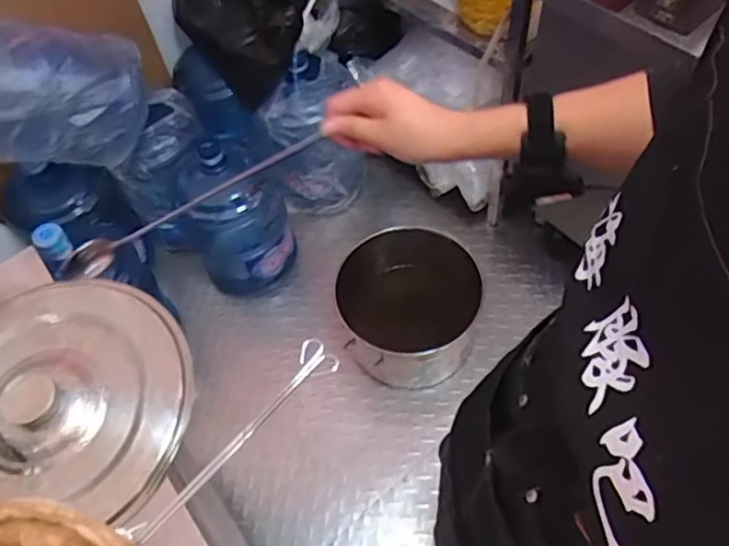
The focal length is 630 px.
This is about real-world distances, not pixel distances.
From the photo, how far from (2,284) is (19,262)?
0.120ft

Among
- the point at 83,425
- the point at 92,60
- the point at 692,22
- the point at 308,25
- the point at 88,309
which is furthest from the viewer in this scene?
the point at 308,25

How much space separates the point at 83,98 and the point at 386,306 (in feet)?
2.519

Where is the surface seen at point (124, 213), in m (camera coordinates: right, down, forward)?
(-0.593, -0.147, 1.558)

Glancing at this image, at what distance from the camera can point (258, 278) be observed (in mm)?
1632

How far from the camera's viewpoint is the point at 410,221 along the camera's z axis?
69.40 inches

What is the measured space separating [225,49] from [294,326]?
687 mm

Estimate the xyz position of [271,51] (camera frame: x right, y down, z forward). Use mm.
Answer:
(-213, -505, 1439)

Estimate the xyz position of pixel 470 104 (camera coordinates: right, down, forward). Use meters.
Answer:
(0.237, -0.377, 1.406)

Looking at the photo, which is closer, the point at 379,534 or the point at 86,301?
the point at 86,301

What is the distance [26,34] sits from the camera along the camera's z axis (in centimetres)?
119.6

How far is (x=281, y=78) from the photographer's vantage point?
4.893ft

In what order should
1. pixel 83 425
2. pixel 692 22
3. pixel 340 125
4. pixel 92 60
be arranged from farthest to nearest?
pixel 92 60
pixel 692 22
pixel 83 425
pixel 340 125

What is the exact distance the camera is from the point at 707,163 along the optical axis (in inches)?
9.43

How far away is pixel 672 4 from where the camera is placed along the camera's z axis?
0.932 meters

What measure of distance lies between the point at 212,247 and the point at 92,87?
0.427 meters

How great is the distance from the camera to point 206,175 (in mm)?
1376

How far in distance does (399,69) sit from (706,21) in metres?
0.784

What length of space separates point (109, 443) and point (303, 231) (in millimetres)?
1131

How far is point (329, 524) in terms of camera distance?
139.1 cm

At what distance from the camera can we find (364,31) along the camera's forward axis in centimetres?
161.9

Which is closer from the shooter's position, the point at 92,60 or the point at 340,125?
the point at 340,125

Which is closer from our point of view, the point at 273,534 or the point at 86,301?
the point at 86,301
